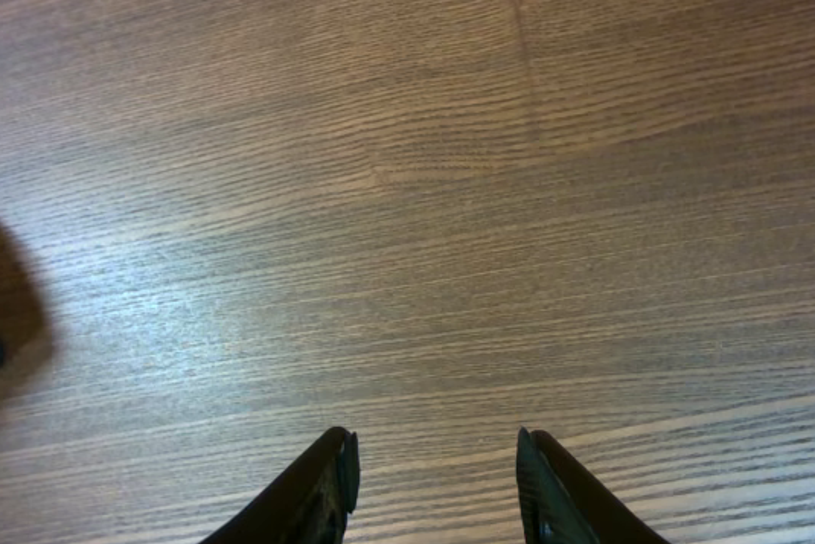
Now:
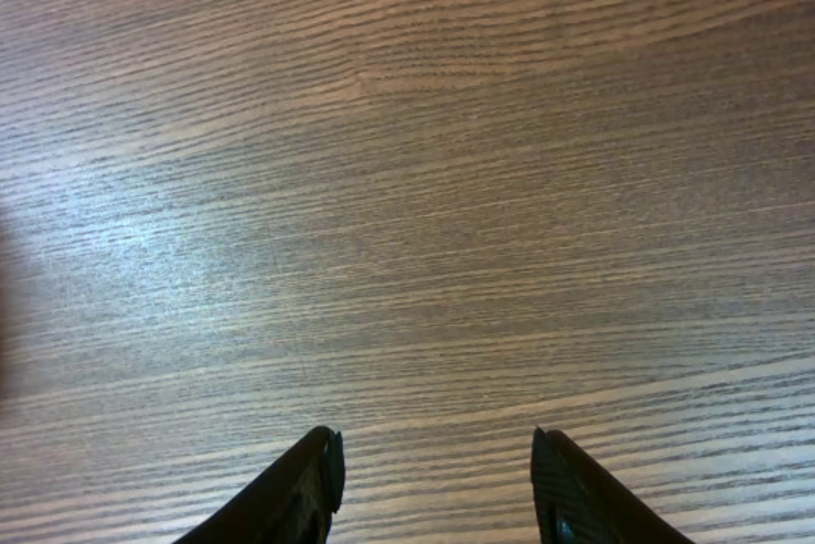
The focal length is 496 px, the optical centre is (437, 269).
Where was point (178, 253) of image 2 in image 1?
[217, 314]
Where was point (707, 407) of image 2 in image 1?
[675, 449]
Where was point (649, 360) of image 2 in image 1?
[622, 407]
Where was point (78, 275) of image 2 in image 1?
[129, 332]
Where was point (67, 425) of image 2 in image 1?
[107, 468]
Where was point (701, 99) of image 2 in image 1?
[653, 188]
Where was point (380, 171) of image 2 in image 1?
[390, 245]
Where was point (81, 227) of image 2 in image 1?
[135, 291]
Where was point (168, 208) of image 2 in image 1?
[211, 275]
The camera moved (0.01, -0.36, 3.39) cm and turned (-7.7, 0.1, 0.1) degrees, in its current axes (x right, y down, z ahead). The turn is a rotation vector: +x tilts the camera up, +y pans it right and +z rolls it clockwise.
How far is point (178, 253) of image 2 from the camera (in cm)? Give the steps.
Same point in image 1: (217, 314)
Lens distortion: small
Without the rotation = (217, 314) rotated by (7.7, -0.1, -0.1) degrees = (217, 248)
Shift in x = 217 - 178 = 39 px
Pixels from centre = 217 - 437 = -220 px
Depth = (focal length * move right - pixels from centre * move ahead) / shift = (496 * 0.01 - (-220) * 3.39) / 39 = (4.96 - (-745.8)) / 39 = 750.76 / 39 = 19.3 cm
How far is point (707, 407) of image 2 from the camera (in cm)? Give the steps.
Same point in image 1: (675, 449)
Lens distortion: small
Without the rotation = (675, 449) rotated by (7.7, -0.1, -0.1) degrees = (665, 376)
Shift in x = 665 - 707 = -42 px
Pixels from centre = 665 - 437 = 228 px
Depth = (focal length * move right - pixels from centre * move ahead) / shift = (496 * 0.01 - 228 * 3.39) / (-42) = (4.96 - 772.92) / (-42) = -767.96 / (-42) = 18.3 cm
